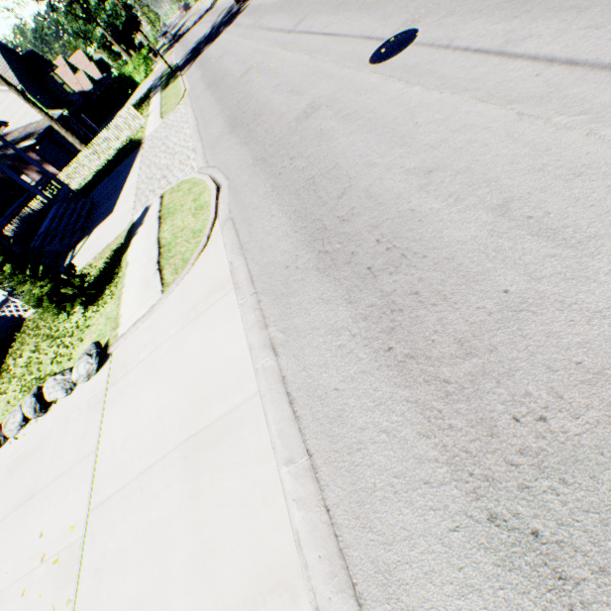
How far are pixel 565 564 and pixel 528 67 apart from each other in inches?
225

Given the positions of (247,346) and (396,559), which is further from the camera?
(247,346)

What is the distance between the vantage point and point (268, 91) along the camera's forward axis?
1022 cm

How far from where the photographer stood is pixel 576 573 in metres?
1.96

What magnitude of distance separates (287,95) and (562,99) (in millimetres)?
7312

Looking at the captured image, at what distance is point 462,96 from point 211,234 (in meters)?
5.30

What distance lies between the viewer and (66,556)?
4376 mm

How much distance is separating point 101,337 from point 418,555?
25.2ft

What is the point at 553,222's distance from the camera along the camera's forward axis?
3133 mm

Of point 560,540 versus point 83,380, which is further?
point 83,380

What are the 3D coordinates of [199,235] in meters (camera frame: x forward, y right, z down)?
(7.20, -2.42, -1.61)

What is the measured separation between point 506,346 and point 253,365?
2924mm

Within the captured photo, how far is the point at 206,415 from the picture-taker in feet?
13.9

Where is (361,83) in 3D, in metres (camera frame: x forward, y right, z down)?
(6.94, 1.24, -4.89)

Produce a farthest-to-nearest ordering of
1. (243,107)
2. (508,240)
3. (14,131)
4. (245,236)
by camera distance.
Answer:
1. (14,131)
2. (243,107)
3. (245,236)
4. (508,240)

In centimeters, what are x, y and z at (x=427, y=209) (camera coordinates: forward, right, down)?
(407, 156, -124)

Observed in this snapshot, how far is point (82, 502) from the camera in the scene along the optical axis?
4.77 m

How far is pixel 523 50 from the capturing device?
15.3ft

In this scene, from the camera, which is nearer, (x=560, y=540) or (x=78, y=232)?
(x=560, y=540)

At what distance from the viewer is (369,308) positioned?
3761 millimetres

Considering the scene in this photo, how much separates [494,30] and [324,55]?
17.5ft

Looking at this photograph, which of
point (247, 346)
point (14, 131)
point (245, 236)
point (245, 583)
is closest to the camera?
point (245, 583)

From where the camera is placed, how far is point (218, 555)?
3.16 meters
